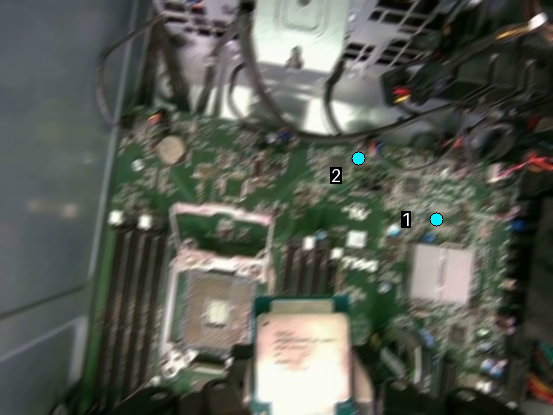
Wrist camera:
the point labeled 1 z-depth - 25.8 centimeters
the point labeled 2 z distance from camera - 25.8 centimeters
